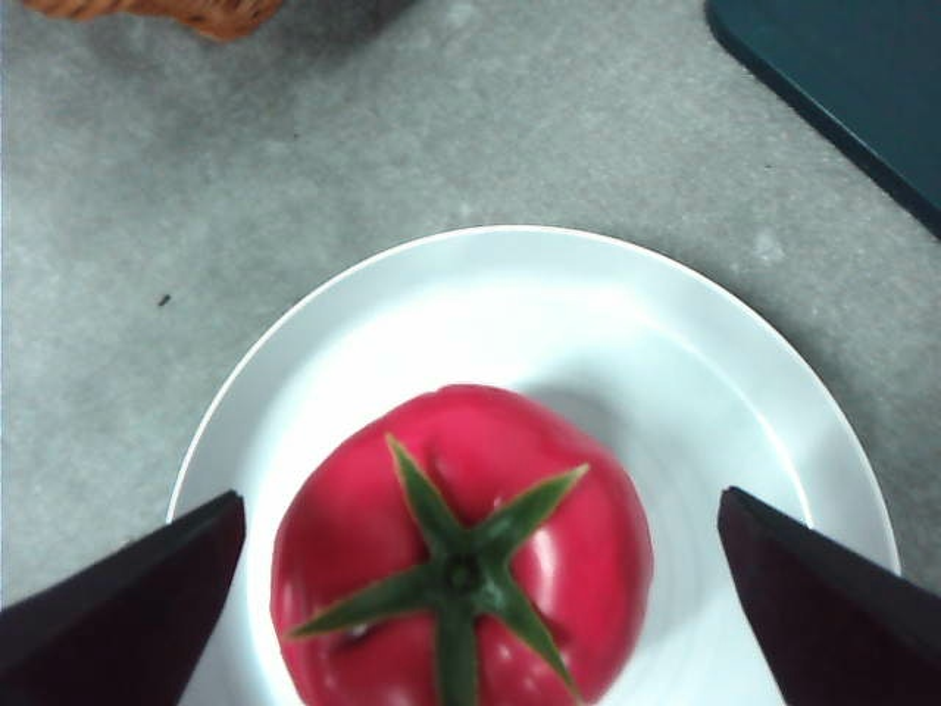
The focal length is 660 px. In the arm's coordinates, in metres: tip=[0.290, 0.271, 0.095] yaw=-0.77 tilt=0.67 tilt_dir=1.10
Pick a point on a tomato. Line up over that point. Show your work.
Tomato: pixel (355, 536)
Where the gripper would land: (487, 510)
Gap right in the image ~ -0.024 m
Gap up in the image ~ -0.005 m
Image right, in the arm's axes = (cos(yaw), sin(yaw)) = (cos(-0.77), sin(-0.77)) = (0.718, -0.696)
Image up, in the arm's axes = (-sin(yaw), cos(yaw)) = (0.696, 0.718)
Move = gap right * image right + gap up * image up = -0.024 * (0.718, -0.696) + (-0.005) * (0.696, 0.718) = (-0.021, 0.013) m
New position = tip + move = (0.290, 0.271) + (-0.021, 0.013) = (0.269, 0.284) m
Distance to move = sqrt((-0.021)**2 + 0.013**2) = 0.025 m
Lined up already (within 0.02 m)? 0.025 >= 0.02, so no
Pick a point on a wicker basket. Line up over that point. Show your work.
Wicker basket: pixel (213, 22)
Where the gripper would land: (487, 510)
Gap right in the image ~ -0.102 m
Gap up in the image ~ 0.159 m
Image right, in the arm's axes = (cos(yaw), sin(yaw)) = (cos(-0.77), sin(-0.77)) = (0.718, -0.696)
Image up, in the arm's axes = (-sin(yaw), cos(yaw)) = (0.696, 0.718)
Move = gap right * image right + gap up * image up = -0.102 * (0.718, -0.696) + 0.159 * (0.696, 0.718) = (0.037, 0.185) m
New position = tip + move = (0.290, 0.271) + (0.037, 0.185) = (0.327, 0.456) m
Distance to move = sqrt(0.037**2 + 0.185**2) = 0.189 m
Lined up already (within 0.02 m)? 0.189 >= 0.02, so no
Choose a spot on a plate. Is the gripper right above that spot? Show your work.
Plate: pixel (582, 322)
Where the gripper would land: (487, 510)
Gap right in the image ~ 0.015 m
Gap up in the image ~ 0.054 m
Image right, in the arm's axes = (cos(yaw), sin(yaw)) = (cos(-0.77), sin(-0.77)) = (0.718, -0.696)
Image up, in the arm's axes = (-sin(yaw), cos(yaw)) = (0.696, 0.718)
Move = gap right * image right + gap up * image up = 0.015 * (0.718, -0.696) + 0.054 * (0.696, 0.718) = (0.048, 0.028) m
New position = tip + move = (0.290, 0.271) + (0.048, 0.028) = (0.338, 0.299) m
Distance to move = sqrt(0.048**2 + 0.028**2) = 0.056 m
Lined up (within 0.02 m)? 0.056 >= 0.02, so no
